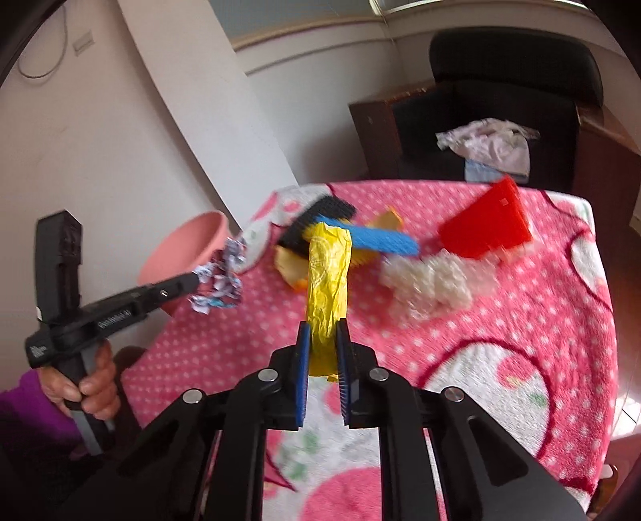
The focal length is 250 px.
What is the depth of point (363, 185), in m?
0.357
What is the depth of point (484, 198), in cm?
18.4
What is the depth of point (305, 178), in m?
1.184
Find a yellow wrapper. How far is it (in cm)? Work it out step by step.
Position in the image: (330, 245)
Edge pixels: (307, 298), (347, 301)
Apparent size = √((347 − 307)² + (301 − 298)²) = 40 px
Physical size ≈ 2.1 cm
Depth = focal length × physical size ÷ apparent size = 250 × 2.1 ÷ 40 = 13.1 cm
